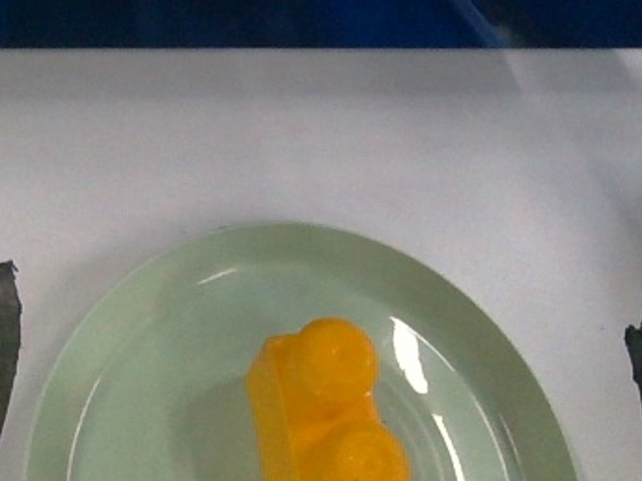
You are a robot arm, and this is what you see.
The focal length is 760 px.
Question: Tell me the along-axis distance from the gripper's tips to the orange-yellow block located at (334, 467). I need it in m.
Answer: 0.058 m.

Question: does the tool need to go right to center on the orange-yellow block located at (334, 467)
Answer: Yes.

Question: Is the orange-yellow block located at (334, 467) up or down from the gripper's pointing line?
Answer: Down.

